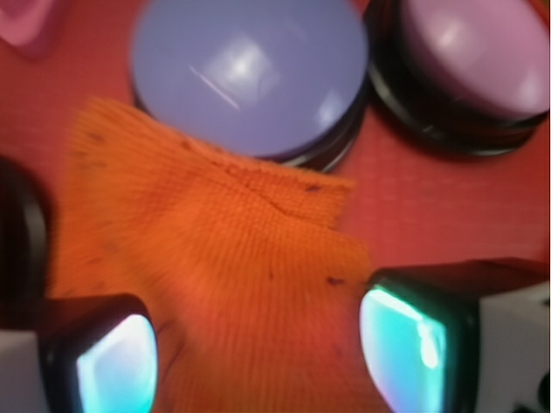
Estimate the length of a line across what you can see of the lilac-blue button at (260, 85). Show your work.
Physical span ≈ 7.0 cm
Opposite edges: (133, 85), (363, 85)
Span in the image = 363 − 133 = 230 px
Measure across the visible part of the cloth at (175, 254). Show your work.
Physical span ≈ 10.2 cm
Opposite edges: (55, 254), (369, 255)
Span in the image = √((369 − 55)² + (255 − 254)²) = 314 px
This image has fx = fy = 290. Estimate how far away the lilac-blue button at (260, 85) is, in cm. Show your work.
Depth = focal length × physical span ÷ span in the image = 290 × 7.0 ÷ 230 = 8.8 cm
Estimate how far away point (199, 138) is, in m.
0.080
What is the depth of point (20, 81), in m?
0.118
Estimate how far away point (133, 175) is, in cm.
7.6
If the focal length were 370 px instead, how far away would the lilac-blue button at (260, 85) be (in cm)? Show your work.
Depth = focal length × physical span ÷ span in the image = 370 × 7.0 ÷ 230 = 11.3 cm
